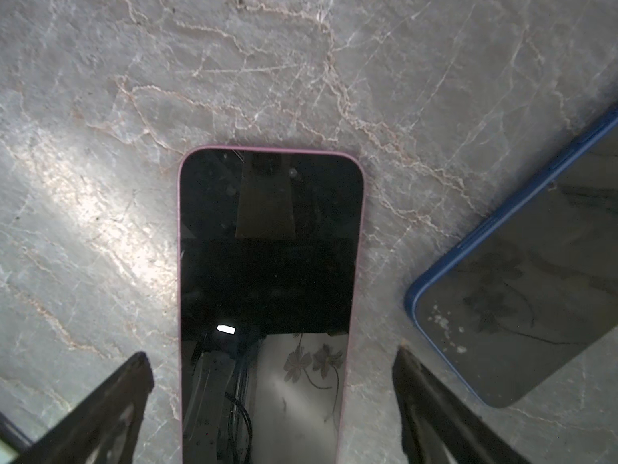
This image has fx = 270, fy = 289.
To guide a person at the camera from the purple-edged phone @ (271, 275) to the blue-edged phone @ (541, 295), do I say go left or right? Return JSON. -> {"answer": "right"}
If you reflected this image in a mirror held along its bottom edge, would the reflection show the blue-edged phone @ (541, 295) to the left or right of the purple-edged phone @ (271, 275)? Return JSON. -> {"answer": "right"}
